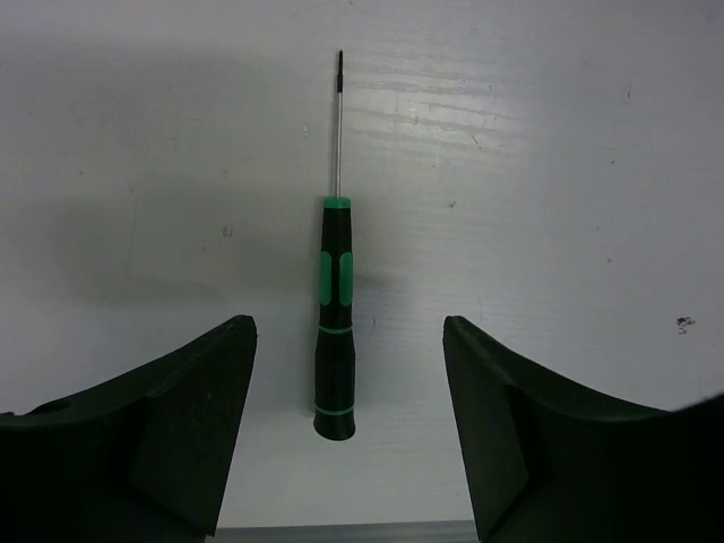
distance from the surface at x=493, y=253 to the surface at x=325, y=50? Use cm. Roughly is fine. 10
Next, the distance between the surface at x=672, y=353 and the surface at x=513, y=405. Use cm. Roughly is fine. 18
Find out if the surface at x=672, y=353 is farther than 50 centimeters from the camera
Reply YES or NO. NO
Please report the distance between the lens and the surface at x=353, y=431. Use cm. Roughly is fine. 19
How far away does the surface at x=416, y=182 sit from the point where this was shot? Use cm. Roughly is fine. 17
